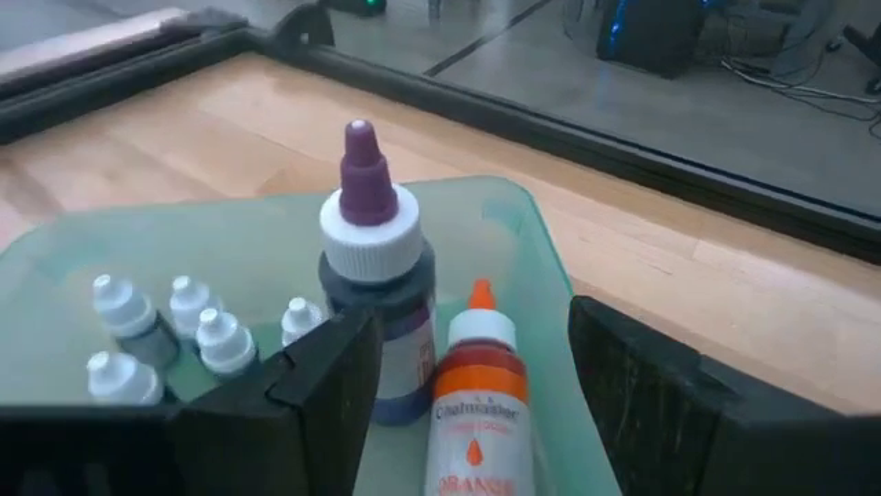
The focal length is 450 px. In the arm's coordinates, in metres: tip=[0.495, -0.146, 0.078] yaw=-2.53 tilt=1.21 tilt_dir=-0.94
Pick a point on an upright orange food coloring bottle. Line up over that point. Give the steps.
Upright orange food coloring bottle: pixel (475, 393)
Where the gripper would land: (482, 414)
Offset right in the picture ≈ -0.002 m
Offset up in the picture ≈ 0.006 m
Picture right, in the arm's axes = (cos(yaw), sin(yaw)) = (cos(-2.53), sin(-2.53)) = (-0.819, -0.574)
Picture up, in the arm's axes = (-sin(yaw), cos(yaw)) = (0.574, -0.819)
Move = offset right × picture right + offset up × picture up = -0.002 × (-0.819, -0.574) + 0.006 × (0.574, -0.819) = (0.005, -0.004) m
Goal = tip + move = (0.495, -0.146) + (0.005, -0.004) = (0.500, -0.150) m
Distance to move = √(0.005² + (-0.004)²) = 0.006 m
Lined up to begin with (within 0.02 m)? 0.006 < 0.02, so yes
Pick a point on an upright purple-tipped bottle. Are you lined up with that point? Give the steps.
Upright purple-tipped bottle: pixel (375, 262)
Where the gripper would land: (482, 414)
Offset right in the picture ≈ -0.027 m
Offset up in the picture ≈ 0.014 m
Picture right, in the arm's axes = (cos(yaw), sin(yaw)) = (cos(-2.53), sin(-2.53)) = (-0.819, -0.574)
Picture up, in the arm's axes = (-sin(yaw), cos(yaw)) = (0.574, -0.819)
Move = offset right × picture right + offset up × picture up = -0.027 × (-0.819, -0.574) + 0.014 × (0.574, -0.819) = (0.030, 0.004) m
Goal = tip + move = (0.495, -0.146) + (0.030, 0.004) = (0.525, -0.142) m
Distance to move = √(0.030² + 0.004²) = 0.030 m
Lined up (within 0.02 m)? 0.030 ≥ 0.02, so no
